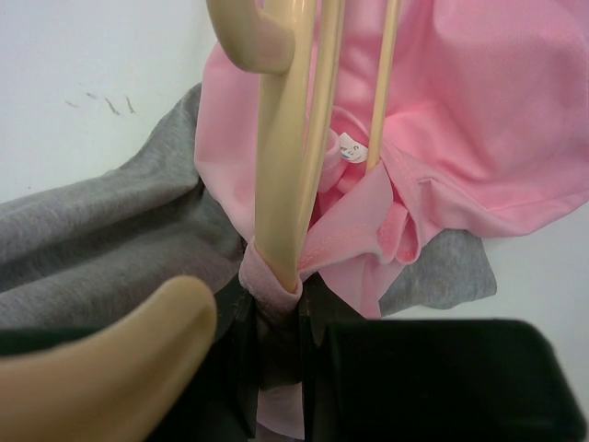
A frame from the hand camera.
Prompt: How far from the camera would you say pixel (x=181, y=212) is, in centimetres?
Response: 26.3cm

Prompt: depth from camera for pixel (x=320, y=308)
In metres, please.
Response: 0.091m

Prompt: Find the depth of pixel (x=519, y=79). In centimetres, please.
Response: 18.4cm

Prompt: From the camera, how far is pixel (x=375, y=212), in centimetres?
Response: 18.8cm

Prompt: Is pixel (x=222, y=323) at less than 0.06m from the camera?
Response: No

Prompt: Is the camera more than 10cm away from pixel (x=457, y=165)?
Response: Yes

